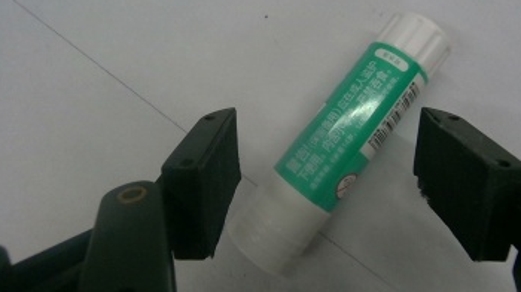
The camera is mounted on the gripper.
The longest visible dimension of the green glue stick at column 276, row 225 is 9.5 centimetres.
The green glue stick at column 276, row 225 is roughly 2.2 centimetres across.
